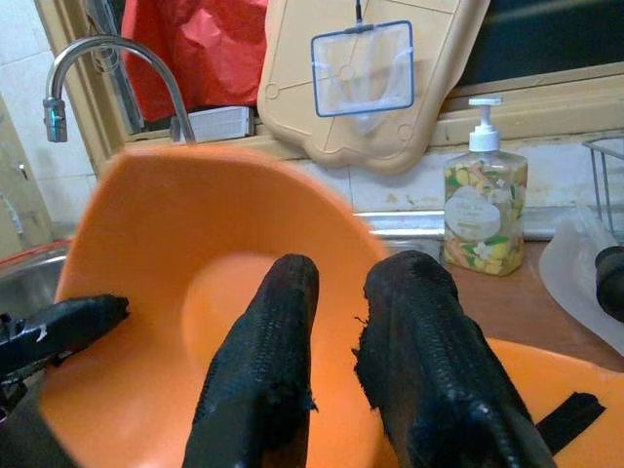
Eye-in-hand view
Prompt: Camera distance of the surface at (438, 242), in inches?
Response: ~19.8 in.

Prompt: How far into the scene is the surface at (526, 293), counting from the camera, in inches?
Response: ~14.8 in.

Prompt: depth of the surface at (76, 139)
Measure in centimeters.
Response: ~80.2 cm.

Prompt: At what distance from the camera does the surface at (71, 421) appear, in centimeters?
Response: ~22.7 cm.

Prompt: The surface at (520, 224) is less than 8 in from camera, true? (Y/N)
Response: N.

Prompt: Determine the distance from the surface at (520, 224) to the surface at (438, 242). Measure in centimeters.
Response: ~11.5 cm.

